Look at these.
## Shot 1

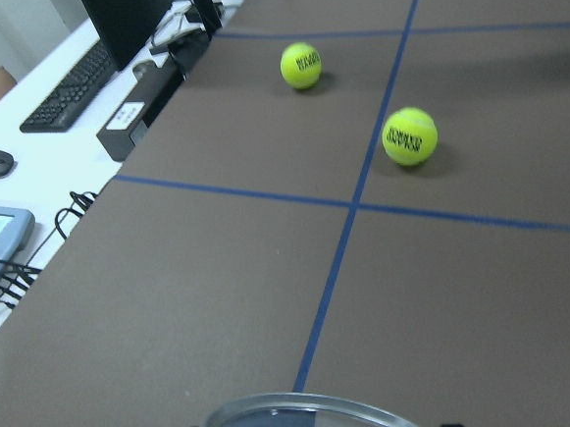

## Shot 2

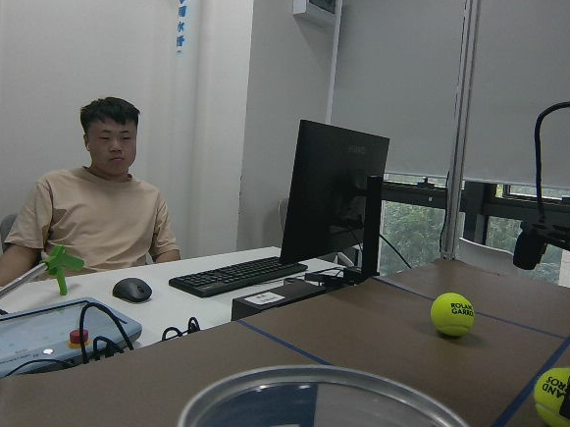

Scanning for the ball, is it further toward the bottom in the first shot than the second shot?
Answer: No.
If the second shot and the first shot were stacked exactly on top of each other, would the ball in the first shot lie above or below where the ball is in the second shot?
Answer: Above.
